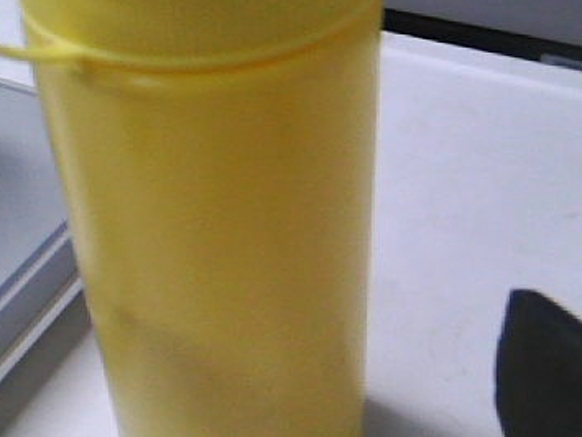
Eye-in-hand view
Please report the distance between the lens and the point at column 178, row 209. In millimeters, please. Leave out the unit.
129

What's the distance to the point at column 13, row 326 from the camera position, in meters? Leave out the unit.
0.231

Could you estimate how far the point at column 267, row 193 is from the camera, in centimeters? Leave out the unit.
12.9

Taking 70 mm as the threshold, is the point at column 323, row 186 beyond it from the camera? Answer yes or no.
Yes

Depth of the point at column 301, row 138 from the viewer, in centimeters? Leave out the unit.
12.6

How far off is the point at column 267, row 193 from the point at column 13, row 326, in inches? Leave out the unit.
5.2

